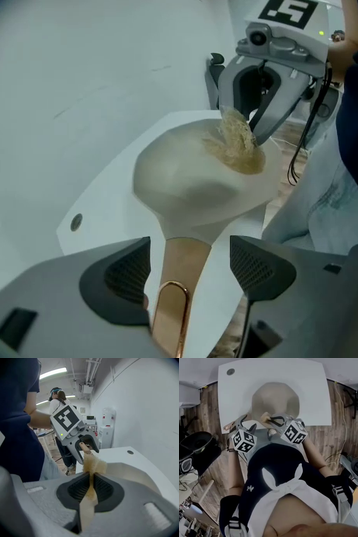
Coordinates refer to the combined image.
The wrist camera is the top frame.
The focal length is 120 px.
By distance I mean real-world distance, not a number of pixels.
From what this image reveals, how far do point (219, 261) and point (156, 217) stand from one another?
0.176 m

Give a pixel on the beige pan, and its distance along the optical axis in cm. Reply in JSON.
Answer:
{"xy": [186, 183], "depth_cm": 30.6}

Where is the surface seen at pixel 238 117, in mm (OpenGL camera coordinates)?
(45, 49, -78)

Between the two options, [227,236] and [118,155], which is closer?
[227,236]

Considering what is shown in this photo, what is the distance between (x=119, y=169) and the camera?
0.491 meters

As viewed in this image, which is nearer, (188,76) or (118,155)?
(118,155)

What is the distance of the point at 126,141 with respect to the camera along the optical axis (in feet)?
2.772

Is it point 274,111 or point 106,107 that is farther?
point 106,107

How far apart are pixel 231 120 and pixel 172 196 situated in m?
0.234

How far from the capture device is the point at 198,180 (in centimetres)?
29.9

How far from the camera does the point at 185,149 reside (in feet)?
1.183

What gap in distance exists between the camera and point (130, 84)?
728mm

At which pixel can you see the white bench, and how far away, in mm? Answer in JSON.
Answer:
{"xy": [97, 218], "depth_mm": 338}

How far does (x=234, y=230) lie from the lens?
0.203 m

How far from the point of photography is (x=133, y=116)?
0.838 metres

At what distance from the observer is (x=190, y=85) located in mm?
1299

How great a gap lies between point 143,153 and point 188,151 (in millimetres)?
135

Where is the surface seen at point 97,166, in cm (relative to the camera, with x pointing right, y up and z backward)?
(-53.8, 8.5, -70.4)

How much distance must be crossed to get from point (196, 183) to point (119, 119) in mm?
793
